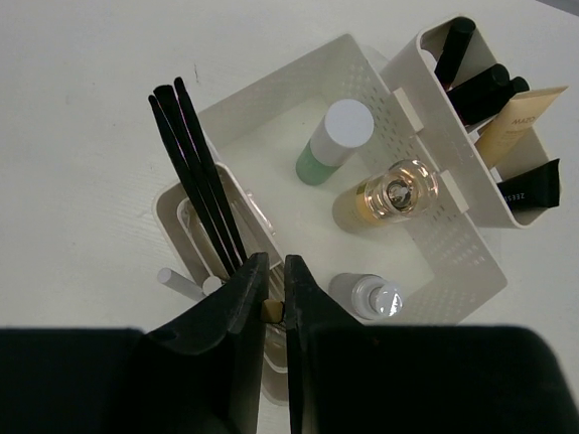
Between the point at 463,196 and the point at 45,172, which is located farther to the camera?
the point at 45,172

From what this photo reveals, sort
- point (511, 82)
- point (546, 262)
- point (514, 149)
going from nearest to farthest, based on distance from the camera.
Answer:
point (511, 82), point (514, 149), point (546, 262)

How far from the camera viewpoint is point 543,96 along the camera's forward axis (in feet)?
0.660

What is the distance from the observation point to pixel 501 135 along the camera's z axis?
22.3cm

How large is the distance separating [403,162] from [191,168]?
12.8 cm

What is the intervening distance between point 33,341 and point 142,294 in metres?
0.305

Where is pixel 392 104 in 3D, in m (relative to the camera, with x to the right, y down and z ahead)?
(0.066, -0.072, 0.251)

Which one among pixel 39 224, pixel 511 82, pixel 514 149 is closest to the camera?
pixel 511 82

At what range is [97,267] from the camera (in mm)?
315

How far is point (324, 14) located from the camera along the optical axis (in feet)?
1.201

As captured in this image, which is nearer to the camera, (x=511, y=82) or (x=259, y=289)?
(x=259, y=289)

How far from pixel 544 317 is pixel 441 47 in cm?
27.3

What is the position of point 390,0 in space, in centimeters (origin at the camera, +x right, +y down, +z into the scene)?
(9.7, -20.9, 37.7)

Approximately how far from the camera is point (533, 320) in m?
0.356

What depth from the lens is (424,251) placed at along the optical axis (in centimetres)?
33.7

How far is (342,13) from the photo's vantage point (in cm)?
36.9

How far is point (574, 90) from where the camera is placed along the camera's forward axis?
15.39 inches

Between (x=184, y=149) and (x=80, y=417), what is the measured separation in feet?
0.524

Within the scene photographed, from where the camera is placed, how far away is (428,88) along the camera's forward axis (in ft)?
0.722

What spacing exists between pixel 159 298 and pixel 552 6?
1.599 feet

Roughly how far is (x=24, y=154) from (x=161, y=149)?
0.109 metres

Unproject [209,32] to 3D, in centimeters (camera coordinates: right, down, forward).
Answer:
(-7.1, -16.4, 35.0)
